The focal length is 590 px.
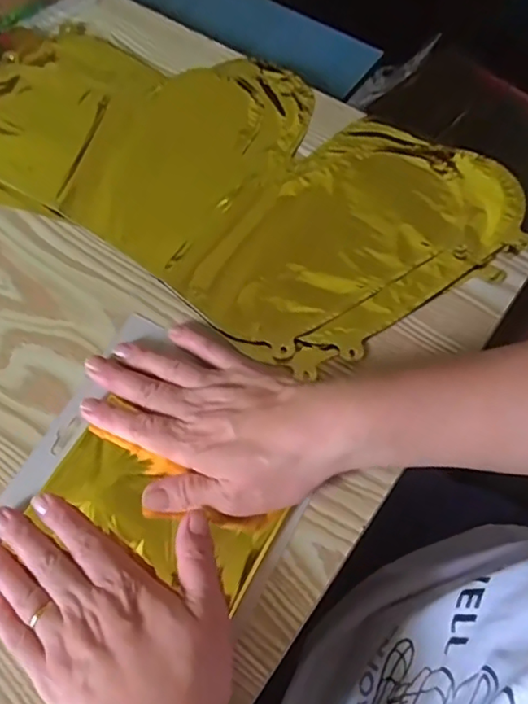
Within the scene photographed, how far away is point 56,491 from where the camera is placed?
1.142 ft

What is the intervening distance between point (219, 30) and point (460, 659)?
61.5 cm

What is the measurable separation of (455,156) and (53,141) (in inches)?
12.74

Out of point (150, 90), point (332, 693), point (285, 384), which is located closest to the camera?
point (285, 384)

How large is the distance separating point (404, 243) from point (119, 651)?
1.092ft

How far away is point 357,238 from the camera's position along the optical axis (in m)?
0.446

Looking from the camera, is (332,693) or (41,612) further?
(332,693)

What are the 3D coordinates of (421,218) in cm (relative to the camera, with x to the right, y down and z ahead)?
(11.5, -9.8, 45.5)

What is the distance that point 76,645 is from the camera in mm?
283

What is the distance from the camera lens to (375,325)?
1.346ft

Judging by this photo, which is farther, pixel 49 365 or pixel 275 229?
pixel 275 229

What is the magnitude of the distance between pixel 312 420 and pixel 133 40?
0.422m

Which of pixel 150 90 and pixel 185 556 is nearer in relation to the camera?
pixel 185 556

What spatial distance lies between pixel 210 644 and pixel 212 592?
27 mm

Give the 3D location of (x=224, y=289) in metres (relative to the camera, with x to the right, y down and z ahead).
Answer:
(-0.029, -0.044, 0.421)

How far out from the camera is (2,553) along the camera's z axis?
32.0cm

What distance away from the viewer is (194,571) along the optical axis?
0.302 metres

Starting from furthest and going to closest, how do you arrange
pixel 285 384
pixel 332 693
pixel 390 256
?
pixel 390 256 > pixel 332 693 > pixel 285 384

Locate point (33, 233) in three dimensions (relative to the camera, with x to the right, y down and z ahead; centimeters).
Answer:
(-17.3, -8.9, 44.1)

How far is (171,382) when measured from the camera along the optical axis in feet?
1.206

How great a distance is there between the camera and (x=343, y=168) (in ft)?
1.551

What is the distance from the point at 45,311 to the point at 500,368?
293mm

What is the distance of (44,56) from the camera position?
1.716 feet
